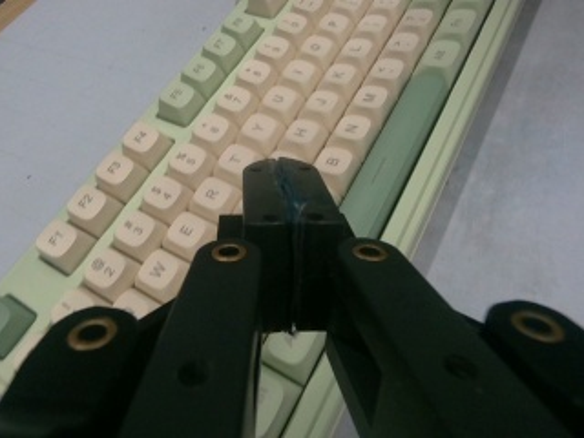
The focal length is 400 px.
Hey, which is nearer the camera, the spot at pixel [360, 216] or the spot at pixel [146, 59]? the spot at pixel [360, 216]
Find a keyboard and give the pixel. [143, 227]
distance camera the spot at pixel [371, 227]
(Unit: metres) 0.147 m
